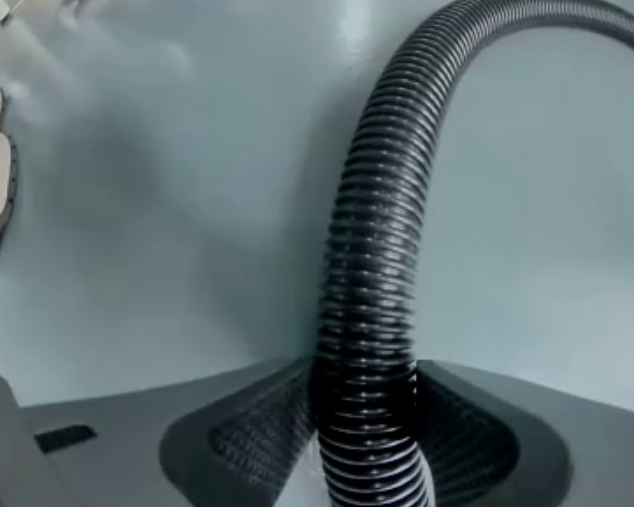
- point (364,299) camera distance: 10 cm
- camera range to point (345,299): 10 cm
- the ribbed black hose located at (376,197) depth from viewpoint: 10 cm
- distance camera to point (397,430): 9 cm
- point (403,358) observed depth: 9 cm
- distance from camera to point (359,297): 10 cm
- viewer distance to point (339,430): 9 cm
